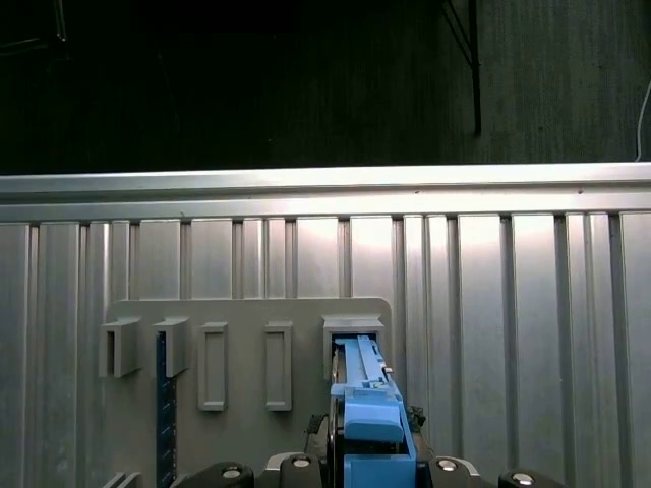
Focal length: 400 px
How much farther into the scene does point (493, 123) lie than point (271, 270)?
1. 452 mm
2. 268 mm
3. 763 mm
3
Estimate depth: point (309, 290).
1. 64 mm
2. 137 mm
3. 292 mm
3
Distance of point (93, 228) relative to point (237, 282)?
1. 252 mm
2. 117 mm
2
